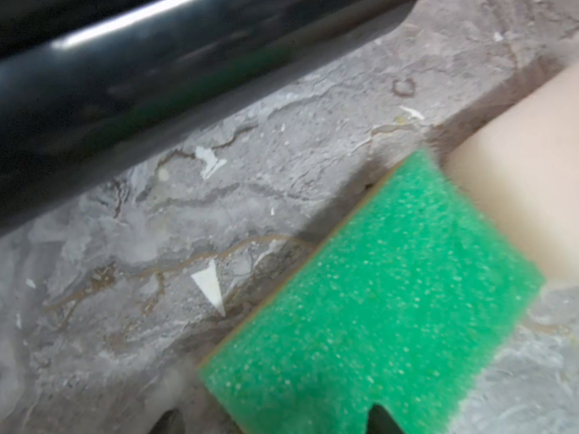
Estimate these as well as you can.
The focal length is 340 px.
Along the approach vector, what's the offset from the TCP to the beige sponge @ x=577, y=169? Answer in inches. Roughly 3 inches.
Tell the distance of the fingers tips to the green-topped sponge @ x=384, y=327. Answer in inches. Roughly 2 inches.
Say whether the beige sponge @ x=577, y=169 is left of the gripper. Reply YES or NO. NO.
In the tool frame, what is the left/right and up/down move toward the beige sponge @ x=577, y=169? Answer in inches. 5 inches right; 2 inches up.
